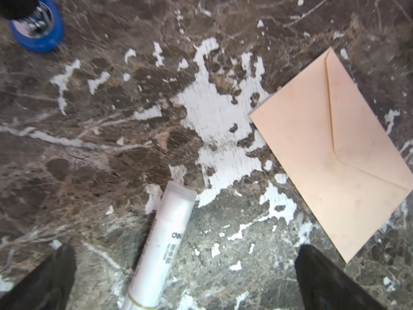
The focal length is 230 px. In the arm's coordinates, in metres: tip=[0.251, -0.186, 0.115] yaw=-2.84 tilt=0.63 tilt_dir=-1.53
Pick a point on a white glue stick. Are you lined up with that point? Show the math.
White glue stick: at (160, 255)
Going straight down, the gripper lands at: (162, 213)
Error right in the picture ≈ -0.001 m
Error up in the picture ≈ -0.027 m
Picture right, in the arm's axes = (cos(yaw), sin(yaw)) = (cos(-2.84), sin(-2.84)) = (-0.955, -0.297)
Picture up, in the arm's axes = (-sin(yaw), cos(yaw)) = (0.297, -0.955)
Move = error right × picture right + error up × picture up = -0.001 × (-0.955, -0.297) + (-0.027) × (0.297, -0.955) = (-0.007, 0.026) m
Target = tip + move = (0.251, -0.186) + (-0.007, 0.026) = (0.244, -0.160) m
Distance to move = √((-0.007)² + 0.026²) = 0.027 m
Lined up (within 0.02 m)? 0.027 ≥ 0.02, so no
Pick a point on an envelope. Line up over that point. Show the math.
Envelope: at (332, 151)
Going straight down, the gripper lands at: (162, 213)
Error right in the picture ≈ 0.165 m
Error up in the picture ≈ 0.044 m
Picture right, in the arm's axes = (cos(yaw), sin(yaw)) = (cos(-2.84), sin(-2.84)) = (-0.955, -0.297)
Picture up, in the arm's axes = (-sin(yaw), cos(yaw)) = (0.297, -0.955)
Move = error right × picture right + error up × picture up = 0.165 × (-0.955, -0.297) + 0.044 × (0.297, -0.955) = (-0.145, -0.091) m
Target = tip + move = (0.251, -0.186) + (-0.145, -0.091) = (0.106, -0.277) m
Distance to move = √((-0.145)² + (-0.091)²) = 0.171 m
Lined up before the move (within 0.02 m)? 0.171 ≥ 0.02, so no
